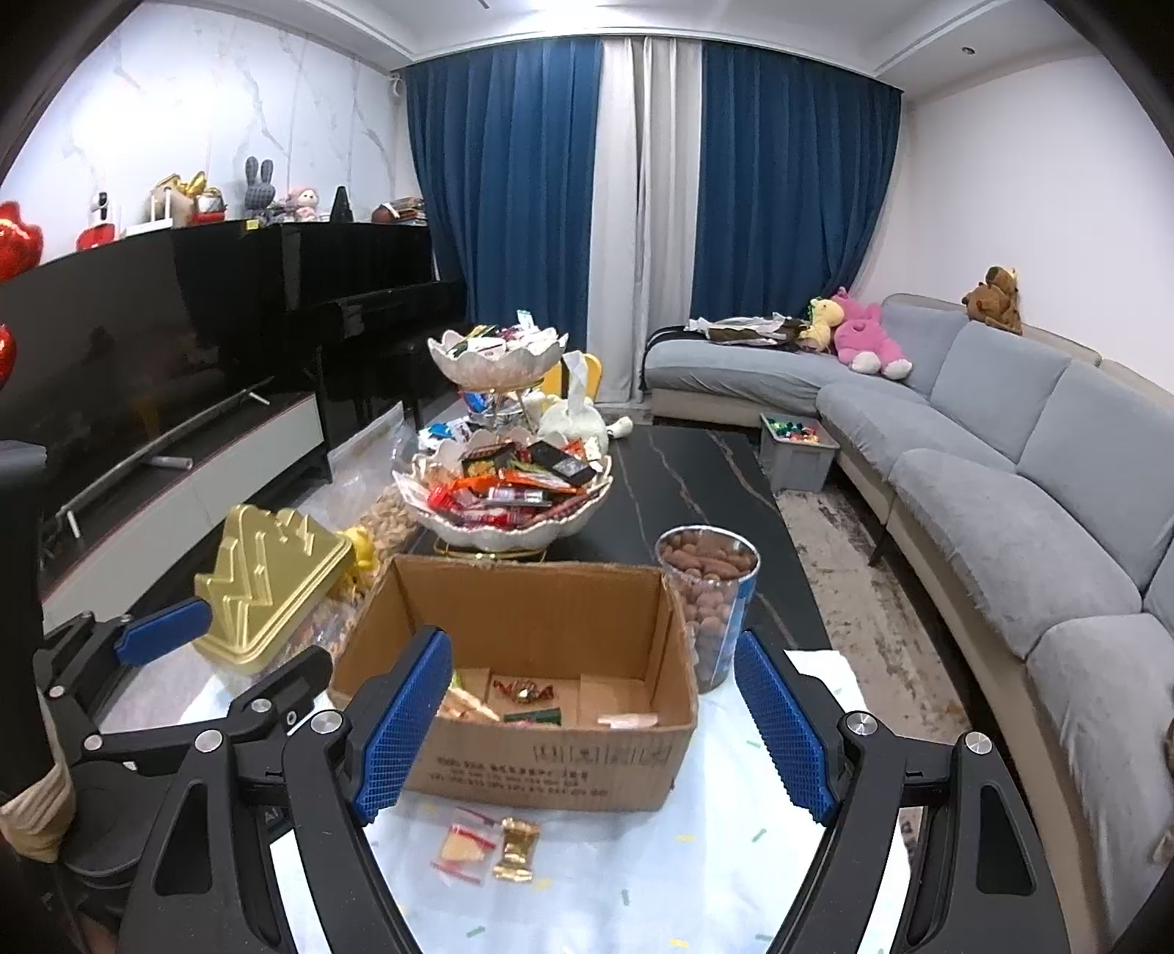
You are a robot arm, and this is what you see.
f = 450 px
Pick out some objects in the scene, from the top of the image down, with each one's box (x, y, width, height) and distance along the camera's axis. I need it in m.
- blue curtain: [406, 38, 196, 310]; 1.925 m
- pink plush toy: [285, 187, 34, 35]; 1.387 m
- pink plush toy: [831, 288, 82, 93]; 1.842 m
- gray storage bin: [760, 413, 79, 78]; 1.586 m
- red wrapped candy: [427, 485, 27, 27]; 0.527 m
- gold plastic container: [194, 505, 159, 169]; 0.350 m
- clear jar of nuts: [655, 525, 104, 167]; 0.422 m
- brown cardboard box: [331, 556, 367, 255]; 0.391 m
- clear snack packet: [432, 808, 68, 77]; 0.266 m
- gold wrapped candy: [493, 818, 48, 65]; 0.279 m

